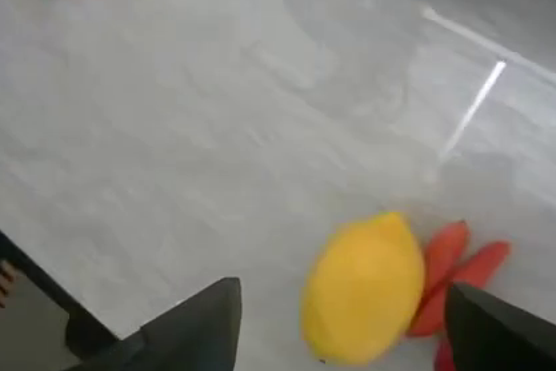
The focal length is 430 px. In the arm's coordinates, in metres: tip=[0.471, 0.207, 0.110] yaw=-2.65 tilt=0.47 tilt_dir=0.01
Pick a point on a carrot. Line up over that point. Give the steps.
Carrot: pixel (474, 272)
Where the gripper would land: (407, 241)
Error right in the image ≈ 0.025 m
Error up in the image ≈ -0.017 m
Image right, in the arm's axes = (cos(yaw), sin(yaw)) = (cos(-2.65), sin(-2.65)) = (-0.882, -0.472)
Image up, in the arm's axes = (-sin(yaw), cos(yaw)) = (0.472, -0.882)
Move = error right × image right + error up × image up = 0.025 × (-0.882, -0.472) + (-0.017) × (0.472, -0.882) = (-0.030, 0.003) m
Target = tip + move = (0.471, 0.207) + (-0.030, 0.003) = (0.441, 0.210) m
Length of the move = √((-0.030)² + 0.003²) = 0.030 m
Lined up already (within 0.02 m)? 0.030 ≥ 0.02, so no
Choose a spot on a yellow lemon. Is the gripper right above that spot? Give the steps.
Yellow lemon: pixel (367, 275)
Where the gripper would land: (407, 241)
Error right in the image ≈ -0.012 m
Error up in the image ≈ -0.012 m
Image right, in the arm's axes = (cos(yaw), sin(yaw)) = (cos(-2.65), sin(-2.65)) = (-0.882, -0.472)
Image up, in the arm's axes = (-sin(yaw), cos(yaw)) = (0.472, -0.882)
Move = error right × image right + error up × image up = -0.012 × (-0.882, -0.472) + (-0.012) × (0.472, -0.882) = (0.005, 0.016) m
Target = tip + move = (0.471, 0.207) + (0.005, 0.016) = (0.476, 0.223) m
Length of the move = √(0.005² + 0.016²) = 0.017 m
Lined up (within 0.02 m)? 0.017 < 0.02, so yes
